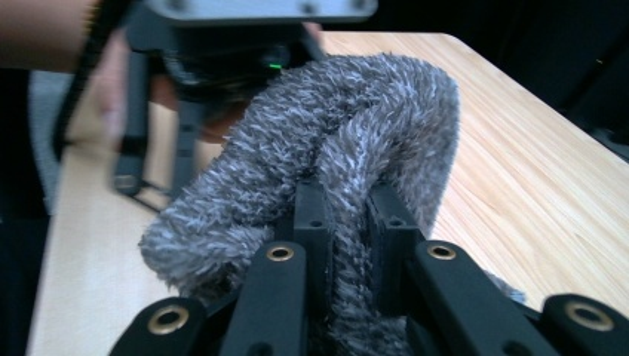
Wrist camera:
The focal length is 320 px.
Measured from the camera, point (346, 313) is 80mm away.
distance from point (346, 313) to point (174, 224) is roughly 52mm
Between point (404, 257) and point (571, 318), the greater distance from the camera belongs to point (404, 257).
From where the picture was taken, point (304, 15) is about 93mm away.
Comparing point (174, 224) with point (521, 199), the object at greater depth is point (521, 199).
